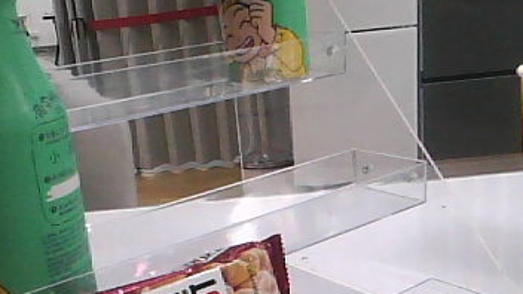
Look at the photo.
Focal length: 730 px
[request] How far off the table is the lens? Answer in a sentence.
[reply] The camera is at 26.7 cm.
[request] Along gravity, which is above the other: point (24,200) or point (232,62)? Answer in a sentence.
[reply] Point (232,62) is higher.
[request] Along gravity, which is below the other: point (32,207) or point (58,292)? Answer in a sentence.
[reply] Point (58,292) is lower.
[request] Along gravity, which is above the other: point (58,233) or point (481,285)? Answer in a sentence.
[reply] Point (58,233) is higher.
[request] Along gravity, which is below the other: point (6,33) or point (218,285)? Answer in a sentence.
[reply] It's point (218,285).
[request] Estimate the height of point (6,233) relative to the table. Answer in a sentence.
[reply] It's 16.0 cm up.
